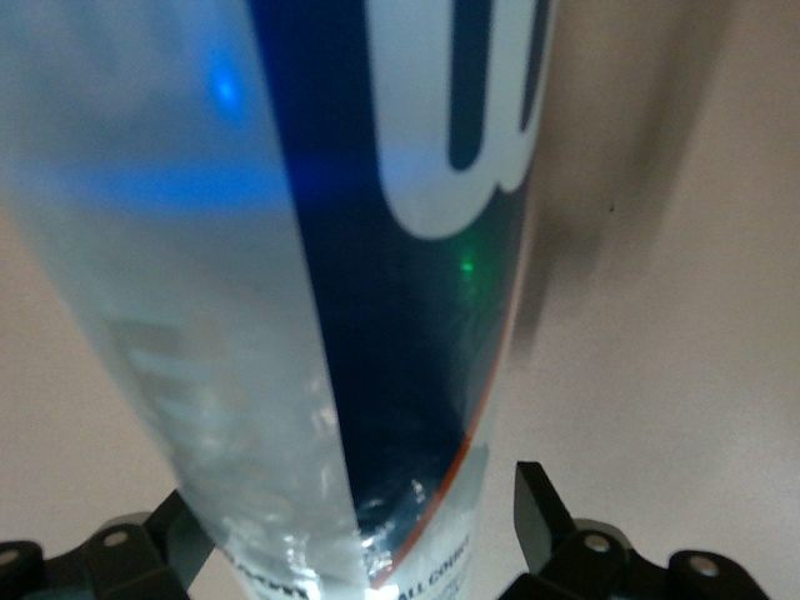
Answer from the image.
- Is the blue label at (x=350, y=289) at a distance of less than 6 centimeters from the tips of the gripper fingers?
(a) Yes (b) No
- b
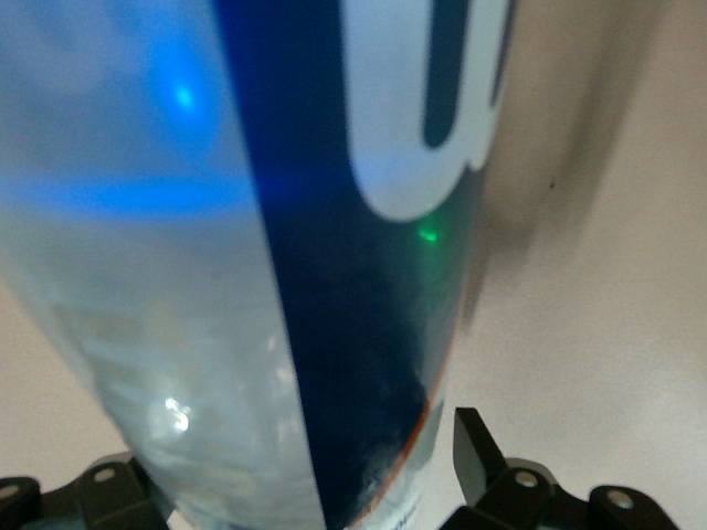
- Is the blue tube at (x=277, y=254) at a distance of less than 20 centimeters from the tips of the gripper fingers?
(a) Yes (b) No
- a
